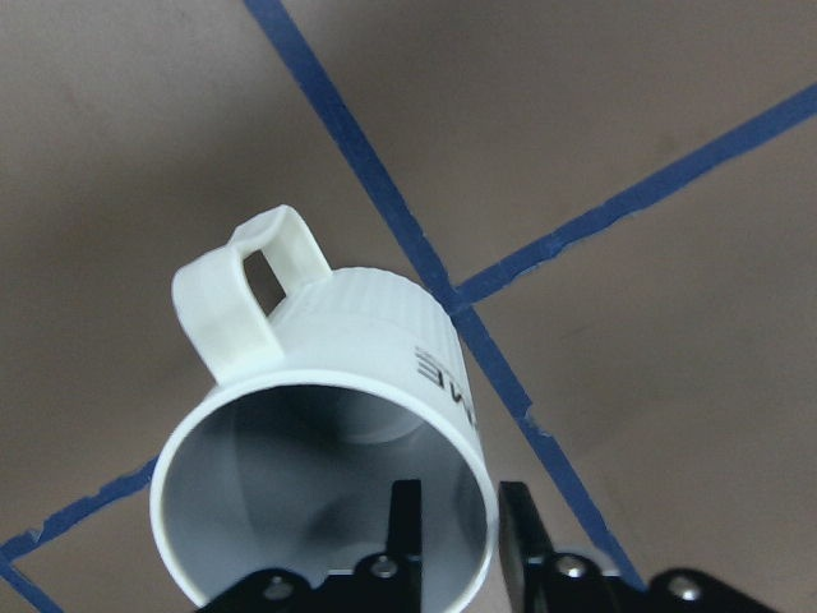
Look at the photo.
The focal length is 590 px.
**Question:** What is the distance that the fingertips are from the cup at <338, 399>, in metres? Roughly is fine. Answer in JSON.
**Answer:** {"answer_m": 0.09}

